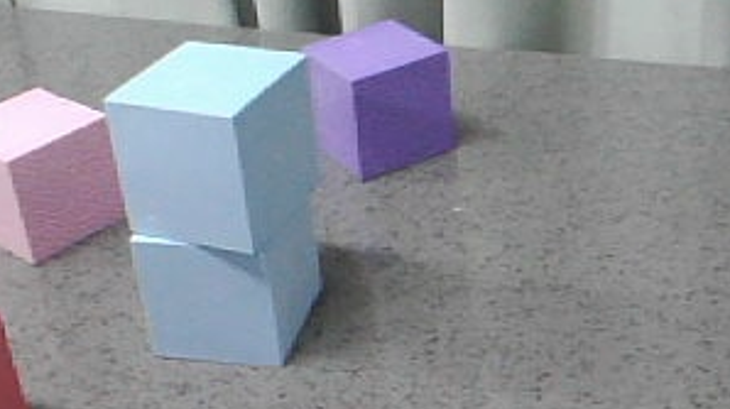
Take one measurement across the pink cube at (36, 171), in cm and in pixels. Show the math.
Physical size ≈ 8.3 cm
Edge pixels: (12, 98), (61, 247)
Size in pixels = sqrt((61 - 12)^2 + (247 - 98)^2) = 157 px
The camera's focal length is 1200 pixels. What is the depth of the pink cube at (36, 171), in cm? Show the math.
Depth = focal length * physical size / size in pixels = 1200 * 8.3 / 157 = 63.4 cm
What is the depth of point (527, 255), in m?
0.567
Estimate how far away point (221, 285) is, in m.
0.494
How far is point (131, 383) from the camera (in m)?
0.511
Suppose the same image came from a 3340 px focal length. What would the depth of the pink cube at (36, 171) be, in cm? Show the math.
Depth = focal length * physical size / size in pixels = 3340 * 8.3 / 157 = 176.6 cm
